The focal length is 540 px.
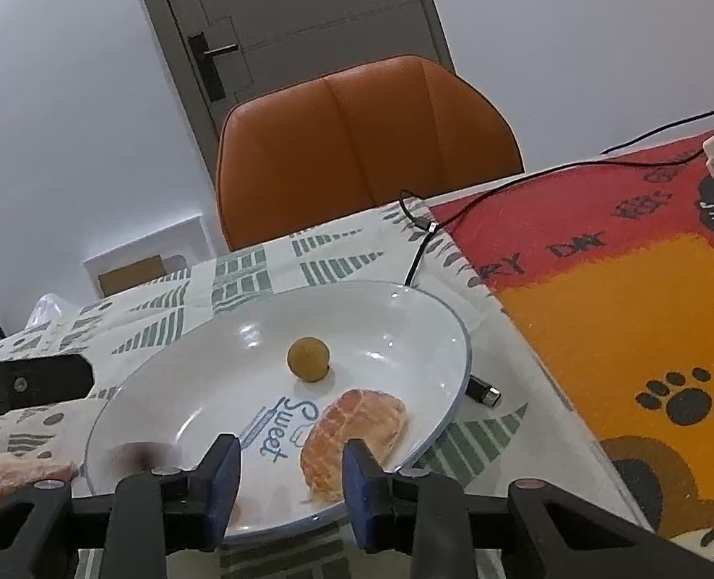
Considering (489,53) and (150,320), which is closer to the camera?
(150,320)

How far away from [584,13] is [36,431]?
1.065 metres

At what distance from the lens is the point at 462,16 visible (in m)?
1.426

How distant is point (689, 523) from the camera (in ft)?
0.541

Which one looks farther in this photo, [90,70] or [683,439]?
[90,70]

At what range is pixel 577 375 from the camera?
26.6 centimetres

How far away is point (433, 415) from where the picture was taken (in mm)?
218

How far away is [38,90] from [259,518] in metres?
1.768

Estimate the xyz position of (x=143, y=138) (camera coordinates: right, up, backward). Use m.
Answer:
(-0.675, 0.498, -1.597)

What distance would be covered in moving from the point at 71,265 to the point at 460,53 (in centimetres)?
148.6

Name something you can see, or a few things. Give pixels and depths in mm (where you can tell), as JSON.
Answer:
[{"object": "small yellow-brown round fruit", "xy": [308, 359], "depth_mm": 299}, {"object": "blurred reddish fruit", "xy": [139, 457]}, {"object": "white plate", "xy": [419, 319], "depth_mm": 290}]

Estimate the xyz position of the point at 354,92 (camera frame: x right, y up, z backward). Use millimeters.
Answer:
(2, 318, -831)

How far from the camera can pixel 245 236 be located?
735 millimetres

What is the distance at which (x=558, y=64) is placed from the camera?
3.434 feet

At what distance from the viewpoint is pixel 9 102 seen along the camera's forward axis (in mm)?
1457

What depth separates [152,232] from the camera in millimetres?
1706

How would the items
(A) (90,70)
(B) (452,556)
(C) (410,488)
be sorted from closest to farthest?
(B) (452,556), (C) (410,488), (A) (90,70)

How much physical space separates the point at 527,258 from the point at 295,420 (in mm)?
225
